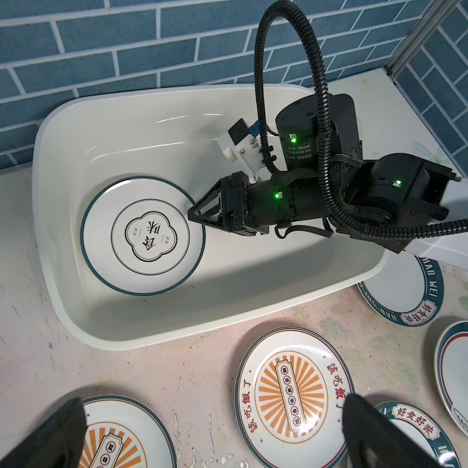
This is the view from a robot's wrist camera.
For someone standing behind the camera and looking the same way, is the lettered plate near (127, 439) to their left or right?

left

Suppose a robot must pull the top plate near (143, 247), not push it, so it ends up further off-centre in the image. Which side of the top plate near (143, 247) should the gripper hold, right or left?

left

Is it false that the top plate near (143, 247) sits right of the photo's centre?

yes

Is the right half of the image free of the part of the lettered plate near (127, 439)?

yes

